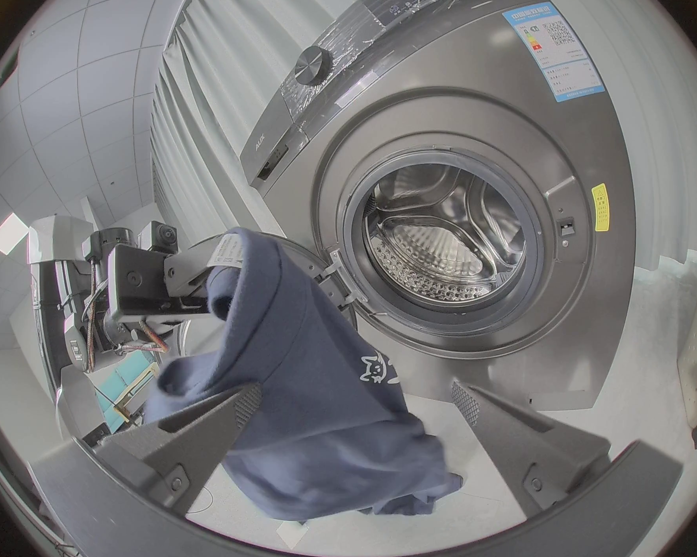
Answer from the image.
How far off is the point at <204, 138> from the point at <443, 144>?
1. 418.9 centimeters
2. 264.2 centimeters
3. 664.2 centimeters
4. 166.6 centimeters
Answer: 4
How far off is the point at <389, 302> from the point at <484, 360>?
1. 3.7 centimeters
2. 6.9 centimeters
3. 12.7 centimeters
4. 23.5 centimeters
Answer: 4
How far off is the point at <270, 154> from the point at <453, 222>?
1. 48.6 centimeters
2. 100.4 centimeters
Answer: 1
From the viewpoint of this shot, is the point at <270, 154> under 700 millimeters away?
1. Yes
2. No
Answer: 1
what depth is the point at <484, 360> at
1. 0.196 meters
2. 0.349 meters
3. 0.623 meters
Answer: 2
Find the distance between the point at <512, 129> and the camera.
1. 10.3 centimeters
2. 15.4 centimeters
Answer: 2
